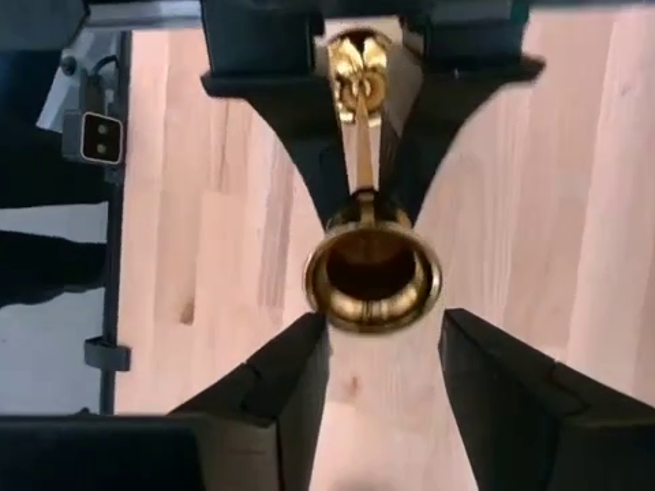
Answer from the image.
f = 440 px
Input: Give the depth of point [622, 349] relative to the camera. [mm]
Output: 319 millimeters
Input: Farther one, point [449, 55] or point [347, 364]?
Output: point [347, 364]
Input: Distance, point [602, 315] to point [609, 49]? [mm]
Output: 195 millimeters
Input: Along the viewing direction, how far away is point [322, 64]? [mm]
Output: 106 millimeters
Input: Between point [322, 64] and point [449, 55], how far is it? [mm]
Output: 31 millimeters
